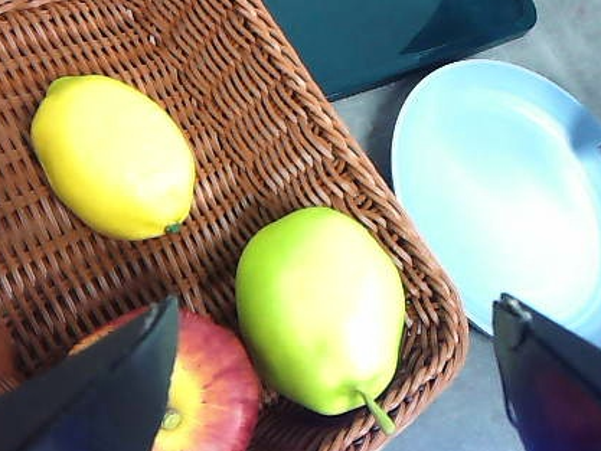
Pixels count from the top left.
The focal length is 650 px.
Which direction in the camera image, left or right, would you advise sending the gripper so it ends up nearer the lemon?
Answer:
left
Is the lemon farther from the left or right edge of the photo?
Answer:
right
